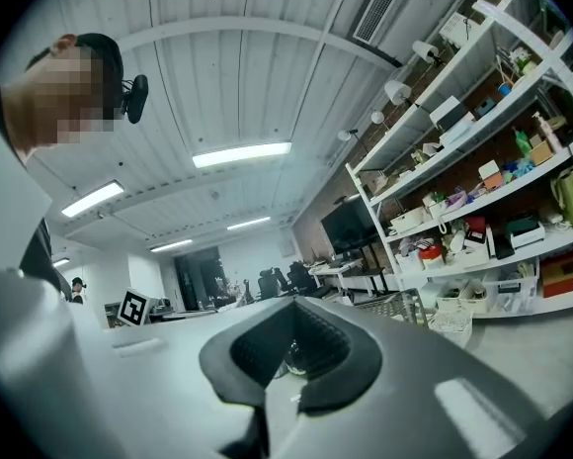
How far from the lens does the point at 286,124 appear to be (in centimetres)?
183.8

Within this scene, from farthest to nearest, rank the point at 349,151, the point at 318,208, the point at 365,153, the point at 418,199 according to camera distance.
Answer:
1. the point at 318,208
2. the point at 349,151
3. the point at 365,153
4. the point at 418,199

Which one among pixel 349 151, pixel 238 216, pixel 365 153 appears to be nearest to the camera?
pixel 365 153

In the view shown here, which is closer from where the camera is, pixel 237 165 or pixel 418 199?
pixel 418 199

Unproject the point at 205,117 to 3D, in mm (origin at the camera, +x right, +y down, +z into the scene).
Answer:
(-946, -1276, 1354)

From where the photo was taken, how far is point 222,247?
16.659 ft

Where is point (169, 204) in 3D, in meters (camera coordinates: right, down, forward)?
(-2.361, -0.486, 2.567)

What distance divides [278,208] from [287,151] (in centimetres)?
280.7

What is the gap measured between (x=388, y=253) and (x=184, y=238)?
466.4 cm

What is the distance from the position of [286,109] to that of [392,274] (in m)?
2.941

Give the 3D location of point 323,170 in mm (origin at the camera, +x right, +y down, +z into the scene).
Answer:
(815, -1306, 3094)

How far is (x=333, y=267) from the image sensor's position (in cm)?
287.3

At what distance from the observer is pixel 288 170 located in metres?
2.669

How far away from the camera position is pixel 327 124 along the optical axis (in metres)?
2.013

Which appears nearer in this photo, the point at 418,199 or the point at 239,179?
the point at 418,199

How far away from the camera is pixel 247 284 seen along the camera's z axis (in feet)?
15.280

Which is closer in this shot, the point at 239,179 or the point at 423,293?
the point at 423,293

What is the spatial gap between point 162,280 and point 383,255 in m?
6.139

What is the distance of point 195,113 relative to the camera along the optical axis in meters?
1.249

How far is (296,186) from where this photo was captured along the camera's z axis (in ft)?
12.462

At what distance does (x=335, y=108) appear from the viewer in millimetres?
1732

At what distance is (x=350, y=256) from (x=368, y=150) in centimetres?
203.7

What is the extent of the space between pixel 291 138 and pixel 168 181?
2.130 metres
